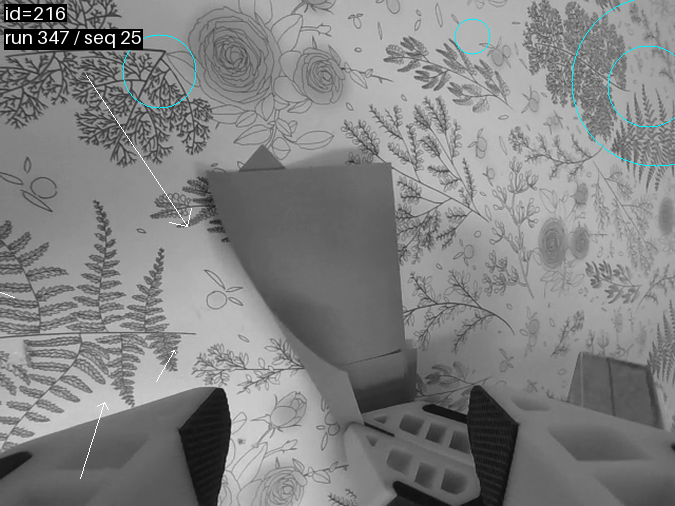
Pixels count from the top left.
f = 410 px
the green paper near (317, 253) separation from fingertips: 10.5 centimeters
